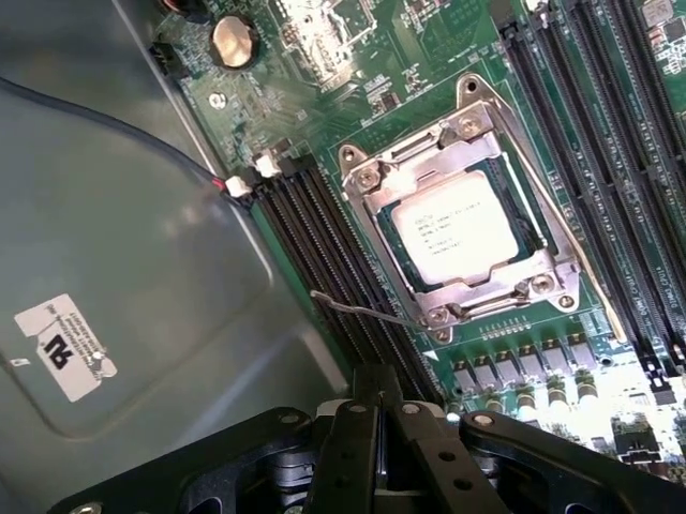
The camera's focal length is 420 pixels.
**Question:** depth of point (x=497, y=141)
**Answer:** 6.1 inches

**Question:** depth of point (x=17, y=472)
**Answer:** 4.3 inches

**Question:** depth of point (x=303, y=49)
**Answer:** 7.0 inches

